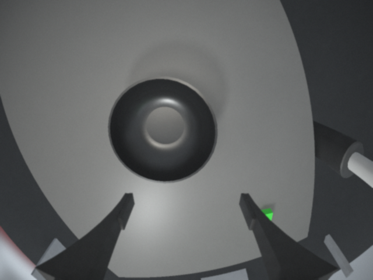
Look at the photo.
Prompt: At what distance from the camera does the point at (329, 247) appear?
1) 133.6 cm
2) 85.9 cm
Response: 1

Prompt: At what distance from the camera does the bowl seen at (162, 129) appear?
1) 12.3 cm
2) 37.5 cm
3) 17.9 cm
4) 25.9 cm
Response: 4

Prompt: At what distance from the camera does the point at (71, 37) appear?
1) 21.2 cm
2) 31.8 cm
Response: 1

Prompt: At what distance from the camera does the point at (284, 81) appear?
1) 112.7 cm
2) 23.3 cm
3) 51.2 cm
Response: 2

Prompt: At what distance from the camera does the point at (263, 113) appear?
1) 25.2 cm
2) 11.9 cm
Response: 1

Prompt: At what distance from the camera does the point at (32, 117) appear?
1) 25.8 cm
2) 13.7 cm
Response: 1

